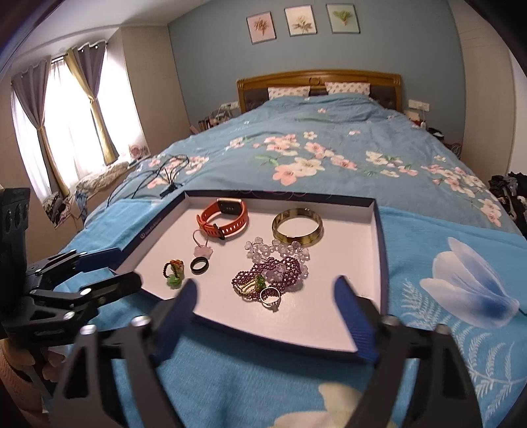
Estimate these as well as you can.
(1) What width must the gripper clear to close on the orange watch at x=227, y=205? In centimetres, please. A rough figure will do. Leave out the unit.
Solution: 7
(2) The tray at x=306, y=323 or the orange watch at x=227, y=205: which one is nearer the camera?
Solution: tray
(3) Not the pixel distance, the real one: how far is the orange watch at x=227, y=205 from the tray at x=306, y=323? In centimetres, please. A rough figure will do. Leave out the unit.
Solution: 19
